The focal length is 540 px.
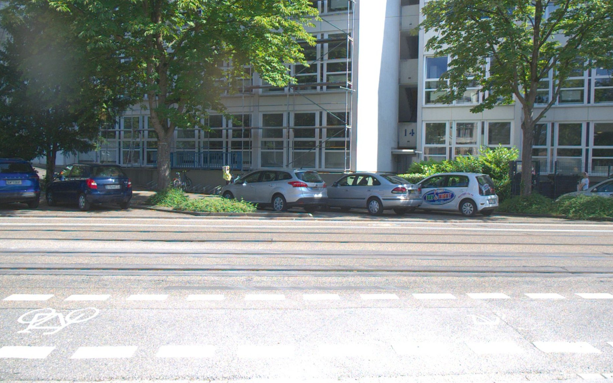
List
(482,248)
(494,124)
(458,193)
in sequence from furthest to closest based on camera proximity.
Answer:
1. (494,124)
2. (458,193)
3. (482,248)

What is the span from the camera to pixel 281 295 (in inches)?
262

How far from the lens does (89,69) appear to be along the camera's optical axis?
19231 mm

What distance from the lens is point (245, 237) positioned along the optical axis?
11.6m

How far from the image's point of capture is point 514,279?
762 centimetres

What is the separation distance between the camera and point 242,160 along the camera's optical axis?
27.7 meters

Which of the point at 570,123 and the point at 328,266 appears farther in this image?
the point at 570,123

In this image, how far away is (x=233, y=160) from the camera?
89.5 ft

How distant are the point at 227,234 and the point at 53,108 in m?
12.0

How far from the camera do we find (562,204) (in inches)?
737

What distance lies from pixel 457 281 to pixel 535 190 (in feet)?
61.5

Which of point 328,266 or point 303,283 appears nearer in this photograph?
point 303,283

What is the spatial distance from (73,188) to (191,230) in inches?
286

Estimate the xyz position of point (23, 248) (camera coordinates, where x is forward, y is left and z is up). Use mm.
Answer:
(9826, 5143, -979)

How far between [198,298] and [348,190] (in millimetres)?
12909

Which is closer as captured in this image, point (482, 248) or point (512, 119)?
point (482, 248)

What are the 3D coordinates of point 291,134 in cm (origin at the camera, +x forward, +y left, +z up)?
(2768, 77, 279)

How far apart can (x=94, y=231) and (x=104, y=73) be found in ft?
35.4

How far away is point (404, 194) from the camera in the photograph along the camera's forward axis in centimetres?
1776

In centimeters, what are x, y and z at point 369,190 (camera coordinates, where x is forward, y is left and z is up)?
(1831, -215, 3)

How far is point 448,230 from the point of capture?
13.3 metres

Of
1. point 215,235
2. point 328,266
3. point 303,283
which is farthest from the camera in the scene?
point 215,235

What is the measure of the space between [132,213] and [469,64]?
12.9m
